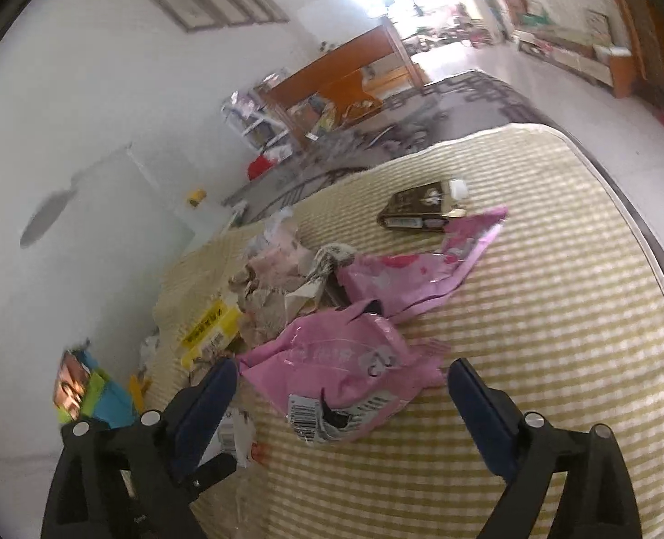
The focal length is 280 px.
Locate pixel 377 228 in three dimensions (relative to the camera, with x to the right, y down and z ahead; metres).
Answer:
(0.052, -0.047, 0.315)

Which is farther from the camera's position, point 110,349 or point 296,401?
point 110,349

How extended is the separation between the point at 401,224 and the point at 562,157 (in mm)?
202

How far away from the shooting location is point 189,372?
0.31m

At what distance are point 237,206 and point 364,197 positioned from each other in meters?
0.40

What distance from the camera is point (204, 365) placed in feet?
1.03

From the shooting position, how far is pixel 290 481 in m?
0.18

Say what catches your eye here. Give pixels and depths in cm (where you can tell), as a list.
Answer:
- crumpled pink wrapper (342, 370): 15.1 cm
- colourful bag (95, 393)
- flattened brown drink carton (421, 206): 25.8 cm

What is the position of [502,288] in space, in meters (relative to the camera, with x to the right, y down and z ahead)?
(0.128, 0.013, 0.184)

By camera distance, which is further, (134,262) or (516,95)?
(134,262)

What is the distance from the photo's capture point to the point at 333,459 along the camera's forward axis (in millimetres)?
176

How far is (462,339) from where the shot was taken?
0.18 m

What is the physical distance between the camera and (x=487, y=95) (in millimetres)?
373

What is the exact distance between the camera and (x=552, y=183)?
0.658 ft

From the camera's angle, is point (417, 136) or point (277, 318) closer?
point (277, 318)

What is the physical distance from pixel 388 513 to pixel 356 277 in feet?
0.58

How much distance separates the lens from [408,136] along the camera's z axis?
1.397 feet

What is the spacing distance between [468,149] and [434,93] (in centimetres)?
30.3
